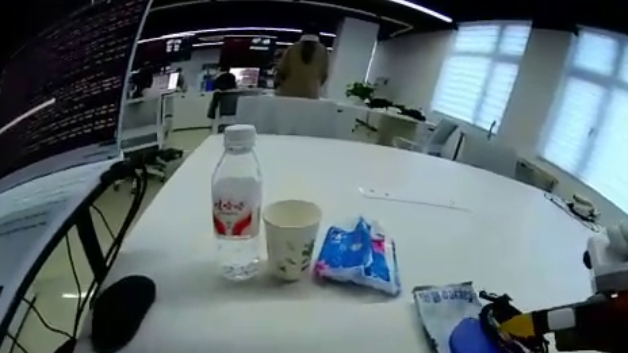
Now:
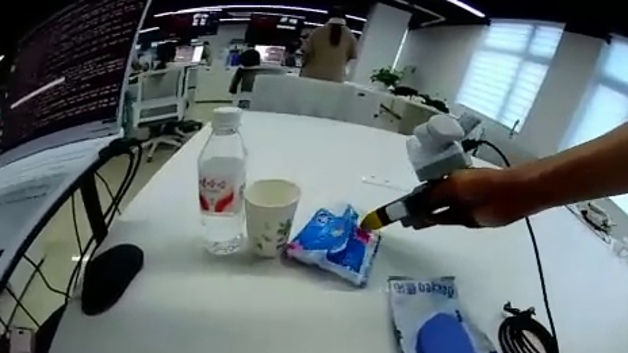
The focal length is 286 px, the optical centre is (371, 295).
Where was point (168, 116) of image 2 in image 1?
[149, 146]
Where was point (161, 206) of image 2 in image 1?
[164, 234]
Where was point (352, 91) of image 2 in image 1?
[330, 107]
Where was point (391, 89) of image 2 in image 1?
[367, 103]
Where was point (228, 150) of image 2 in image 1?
[242, 170]
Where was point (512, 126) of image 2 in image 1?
[489, 128]
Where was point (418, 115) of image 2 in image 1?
[396, 126]
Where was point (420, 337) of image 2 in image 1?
[452, 343]
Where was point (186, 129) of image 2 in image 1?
[167, 157]
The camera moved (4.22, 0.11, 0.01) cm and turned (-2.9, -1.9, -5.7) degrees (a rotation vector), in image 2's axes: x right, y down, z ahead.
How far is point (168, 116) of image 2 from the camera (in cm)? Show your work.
Match in image 1: (149, 146)
Lens distortion: too large to triangulate
Estimated depth ≈ 174.3 cm
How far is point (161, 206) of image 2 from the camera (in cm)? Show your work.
Match in image 1: (164, 234)
Lens distortion: too large to triangulate
Estimated depth ≈ 35.0 cm
